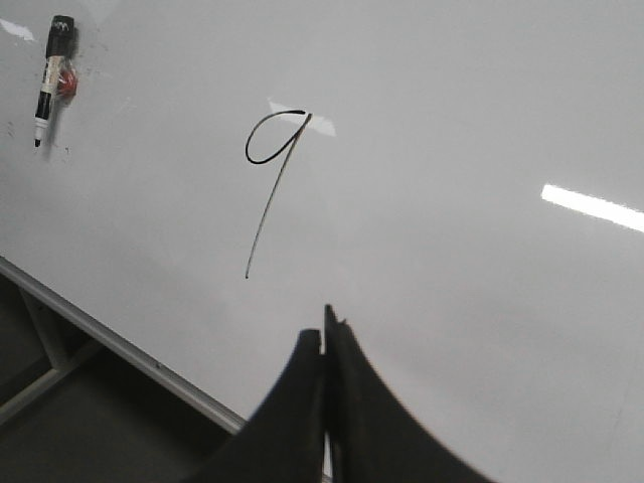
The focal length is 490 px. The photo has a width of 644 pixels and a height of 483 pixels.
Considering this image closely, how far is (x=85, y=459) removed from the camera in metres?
1.11

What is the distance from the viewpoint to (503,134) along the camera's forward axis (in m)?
0.34

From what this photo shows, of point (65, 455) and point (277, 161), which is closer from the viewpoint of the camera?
point (277, 161)

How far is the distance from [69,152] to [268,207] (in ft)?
0.87

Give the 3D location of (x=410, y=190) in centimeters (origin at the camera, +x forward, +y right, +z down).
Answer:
(37.3, 6.9, -3.0)

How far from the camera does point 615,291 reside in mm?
312

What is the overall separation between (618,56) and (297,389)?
12.78 inches

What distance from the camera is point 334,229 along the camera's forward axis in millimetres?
404

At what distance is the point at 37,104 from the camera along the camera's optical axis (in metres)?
0.57

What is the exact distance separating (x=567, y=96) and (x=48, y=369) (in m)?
1.26

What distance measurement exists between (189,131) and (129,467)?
0.92 meters

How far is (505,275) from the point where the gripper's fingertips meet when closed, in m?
0.26

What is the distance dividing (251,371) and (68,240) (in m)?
0.27

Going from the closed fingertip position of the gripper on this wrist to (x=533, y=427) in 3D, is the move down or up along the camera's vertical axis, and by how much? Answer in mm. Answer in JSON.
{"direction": "down", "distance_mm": 99}

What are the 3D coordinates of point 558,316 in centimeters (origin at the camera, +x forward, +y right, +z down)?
(32.6, 15.7, 5.6)

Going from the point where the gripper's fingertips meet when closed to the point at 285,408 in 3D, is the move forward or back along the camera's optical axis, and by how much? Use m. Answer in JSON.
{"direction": "back", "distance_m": 0.037}

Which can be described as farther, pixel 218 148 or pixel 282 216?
pixel 218 148

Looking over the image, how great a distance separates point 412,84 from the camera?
0.37m

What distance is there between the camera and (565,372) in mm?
324

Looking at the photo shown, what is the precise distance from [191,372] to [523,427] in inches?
11.66

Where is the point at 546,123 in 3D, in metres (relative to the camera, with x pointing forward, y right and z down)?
(0.330, 0.150, -0.070)

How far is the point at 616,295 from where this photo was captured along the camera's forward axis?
1.022ft

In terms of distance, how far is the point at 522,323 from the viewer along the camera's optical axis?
1.103ft

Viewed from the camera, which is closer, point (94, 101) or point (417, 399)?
point (417, 399)

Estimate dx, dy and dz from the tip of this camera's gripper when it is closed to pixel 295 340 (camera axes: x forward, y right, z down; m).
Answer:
(0.307, -0.023, 0.063)

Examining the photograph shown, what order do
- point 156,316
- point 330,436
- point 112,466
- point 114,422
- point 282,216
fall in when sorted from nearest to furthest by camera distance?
point 330,436 < point 282,216 < point 156,316 < point 112,466 < point 114,422

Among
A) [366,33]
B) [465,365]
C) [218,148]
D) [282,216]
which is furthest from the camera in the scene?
[218,148]
